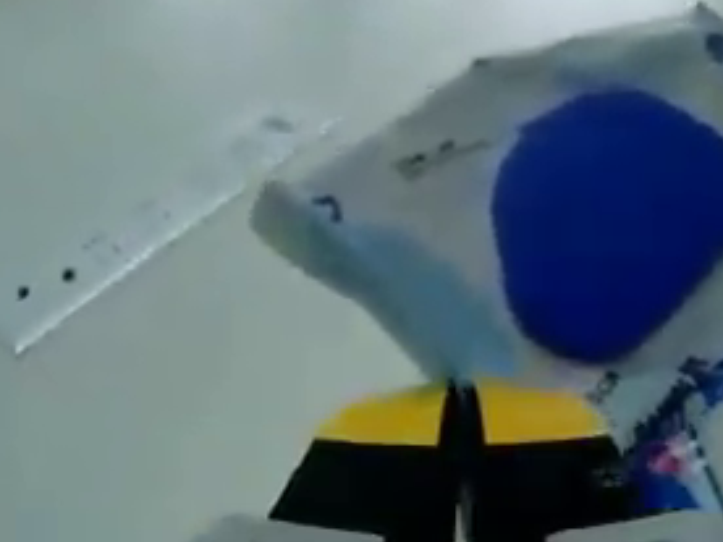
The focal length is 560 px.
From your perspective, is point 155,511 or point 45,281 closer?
point 155,511

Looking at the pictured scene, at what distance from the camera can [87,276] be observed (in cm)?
31.2

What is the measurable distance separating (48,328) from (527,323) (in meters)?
0.269

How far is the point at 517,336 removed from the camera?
0.134 meters

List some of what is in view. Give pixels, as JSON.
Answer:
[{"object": "clear plastic bag", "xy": [386, 202]}, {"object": "long clear ruler", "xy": [153, 242]}]

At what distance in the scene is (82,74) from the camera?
0.448m

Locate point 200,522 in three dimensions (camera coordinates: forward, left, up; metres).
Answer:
(0.230, 0.075, -0.117)

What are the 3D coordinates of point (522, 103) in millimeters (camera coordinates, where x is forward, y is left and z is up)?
(158, -49, 50)

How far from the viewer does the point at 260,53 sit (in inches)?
19.15

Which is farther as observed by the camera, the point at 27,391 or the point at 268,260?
the point at 268,260

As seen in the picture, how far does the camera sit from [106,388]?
26.7 cm

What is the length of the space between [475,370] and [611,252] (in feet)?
0.176

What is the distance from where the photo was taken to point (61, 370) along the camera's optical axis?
0.888 feet

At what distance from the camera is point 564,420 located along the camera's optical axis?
0.320ft

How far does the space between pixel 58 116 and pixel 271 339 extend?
0.922ft

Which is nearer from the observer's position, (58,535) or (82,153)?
(58,535)

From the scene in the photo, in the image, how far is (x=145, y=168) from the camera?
0.375 m

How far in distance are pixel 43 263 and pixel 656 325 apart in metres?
0.332
